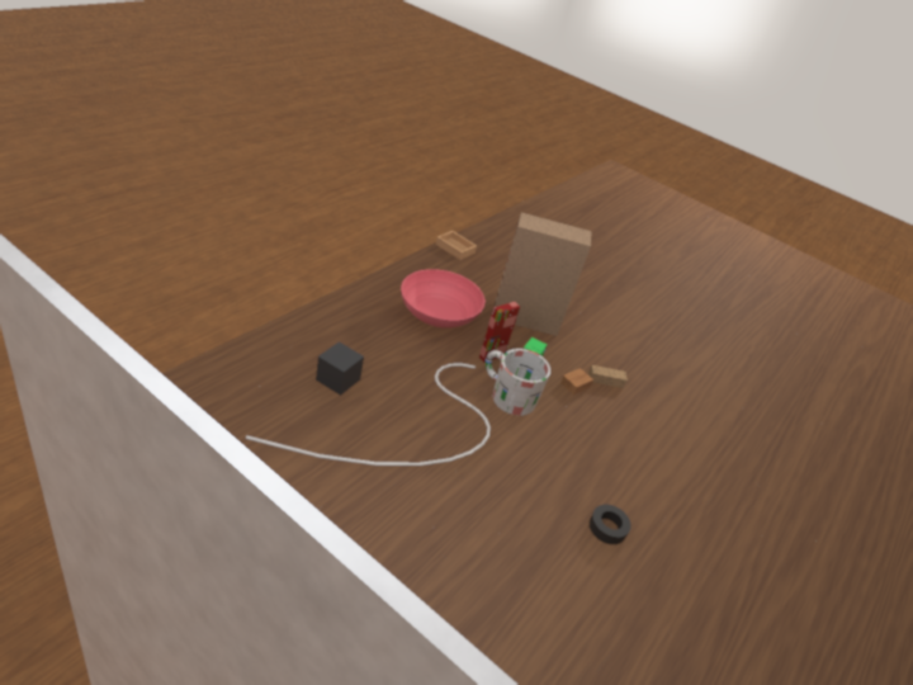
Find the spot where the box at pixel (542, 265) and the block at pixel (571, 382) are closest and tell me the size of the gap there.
11.2 centimeters
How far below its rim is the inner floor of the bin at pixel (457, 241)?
1.5 centimeters
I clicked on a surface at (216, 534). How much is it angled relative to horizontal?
90 degrees
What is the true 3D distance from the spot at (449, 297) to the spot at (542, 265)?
19.8 centimeters
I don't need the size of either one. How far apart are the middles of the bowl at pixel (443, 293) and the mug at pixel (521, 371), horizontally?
24.3 centimeters
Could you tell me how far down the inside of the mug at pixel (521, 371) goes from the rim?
6.9 centimeters
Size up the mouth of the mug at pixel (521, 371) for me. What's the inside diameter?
7.4 centimeters
